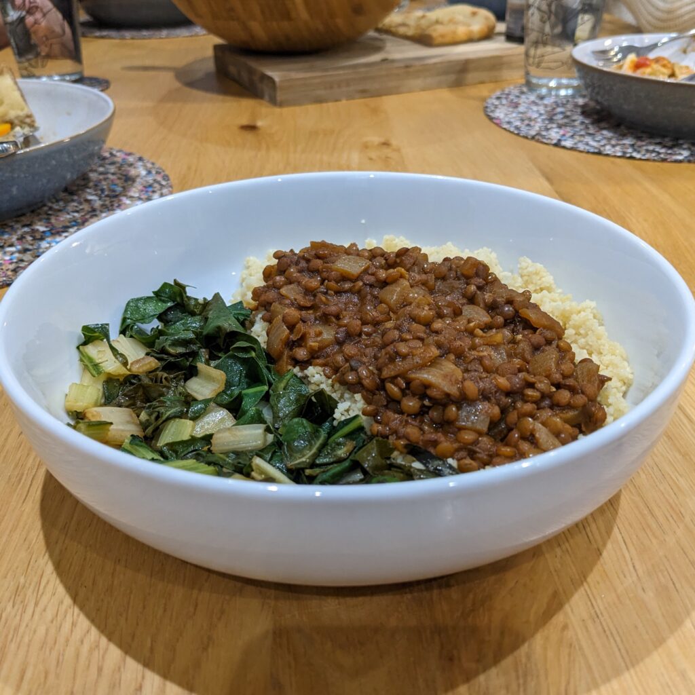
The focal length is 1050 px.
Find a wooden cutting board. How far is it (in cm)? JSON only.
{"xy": [369, 68], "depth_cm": 125.7}
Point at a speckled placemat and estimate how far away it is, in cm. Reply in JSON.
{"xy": [138, 32], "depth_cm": 170.6}
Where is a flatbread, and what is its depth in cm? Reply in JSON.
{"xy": [440, 26], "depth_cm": 134.5}
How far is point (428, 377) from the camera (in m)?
0.66
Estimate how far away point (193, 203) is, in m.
0.81
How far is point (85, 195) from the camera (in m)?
0.99
